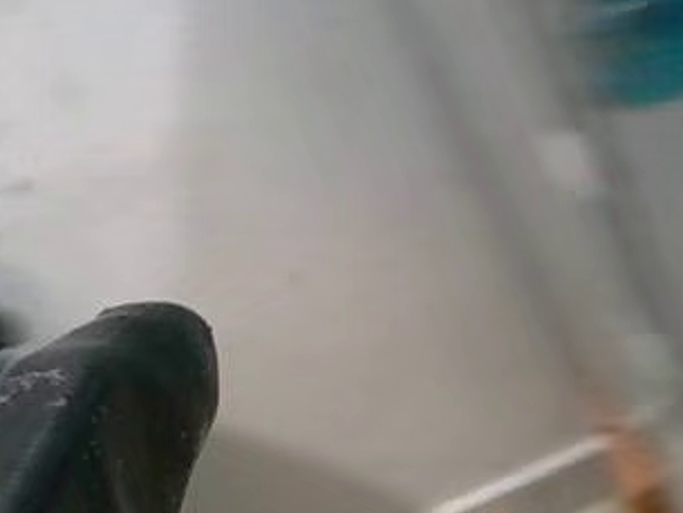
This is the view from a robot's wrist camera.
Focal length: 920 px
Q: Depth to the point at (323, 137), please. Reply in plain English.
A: The estimated depth of the point at (323, 137) from the camera is 91.8 cm.
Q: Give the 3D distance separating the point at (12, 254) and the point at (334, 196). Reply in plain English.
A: Straight-line distance, the point at (12, 254) to the point at (334, 196): 32.5 cm.
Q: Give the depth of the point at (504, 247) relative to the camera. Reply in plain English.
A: The point at (504, 247) lies at roughly 97.1 cm from the camera.
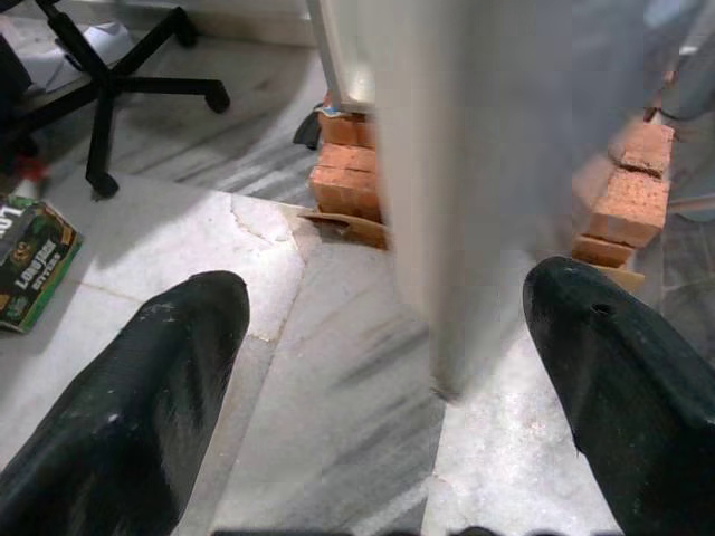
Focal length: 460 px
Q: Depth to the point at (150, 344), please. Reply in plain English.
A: The estimated depth of the point at (150, 344) from the camera is 6.5 cm.
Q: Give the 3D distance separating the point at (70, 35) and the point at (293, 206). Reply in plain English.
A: Straight-line distance, the point at (70, 35) to the point at (293, 206): 63.0 cm.
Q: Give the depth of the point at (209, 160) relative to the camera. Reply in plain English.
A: The point at (209, 160) lies at roughly 107.9 cm from the camera.
